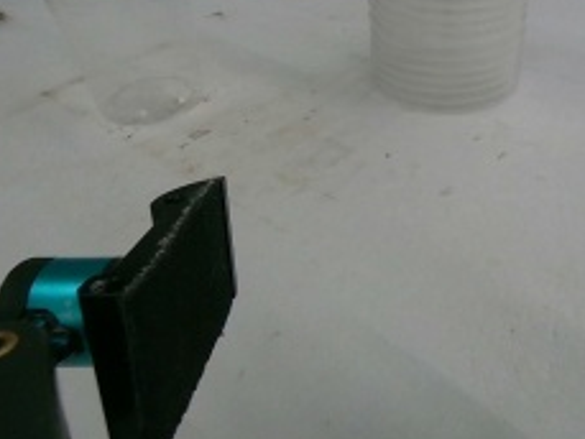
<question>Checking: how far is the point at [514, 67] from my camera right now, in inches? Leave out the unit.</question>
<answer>9.2</answer>
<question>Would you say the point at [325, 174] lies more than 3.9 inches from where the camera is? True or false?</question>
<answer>True</answer>
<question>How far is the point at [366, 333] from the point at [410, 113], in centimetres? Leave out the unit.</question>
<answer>11.7</answer>
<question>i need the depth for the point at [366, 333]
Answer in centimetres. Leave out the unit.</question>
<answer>15.1</answer>
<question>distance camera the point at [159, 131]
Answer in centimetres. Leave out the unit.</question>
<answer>24.7</answer>
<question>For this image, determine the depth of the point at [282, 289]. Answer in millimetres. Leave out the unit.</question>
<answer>167</answer>
